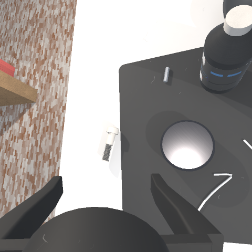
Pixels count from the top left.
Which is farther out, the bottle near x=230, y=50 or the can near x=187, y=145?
The can.
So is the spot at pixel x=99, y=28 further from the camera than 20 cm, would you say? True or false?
True.
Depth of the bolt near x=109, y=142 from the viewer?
36 cm.
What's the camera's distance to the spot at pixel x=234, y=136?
31 cm.
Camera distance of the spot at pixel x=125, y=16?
44 cm.
